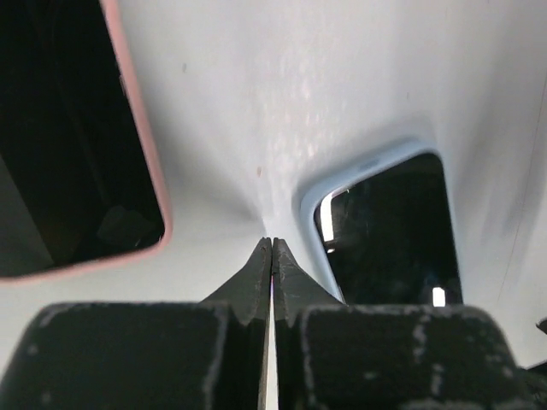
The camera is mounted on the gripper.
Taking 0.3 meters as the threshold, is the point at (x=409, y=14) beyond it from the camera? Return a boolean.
False

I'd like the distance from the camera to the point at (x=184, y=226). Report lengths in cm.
14.8 centimeters.

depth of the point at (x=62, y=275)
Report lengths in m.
0.143 meters.

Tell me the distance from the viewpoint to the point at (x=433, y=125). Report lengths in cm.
15.8 centimeters.

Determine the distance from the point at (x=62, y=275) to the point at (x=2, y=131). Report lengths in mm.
66 millimeters.

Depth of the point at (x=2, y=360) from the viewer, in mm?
153 millimeters.

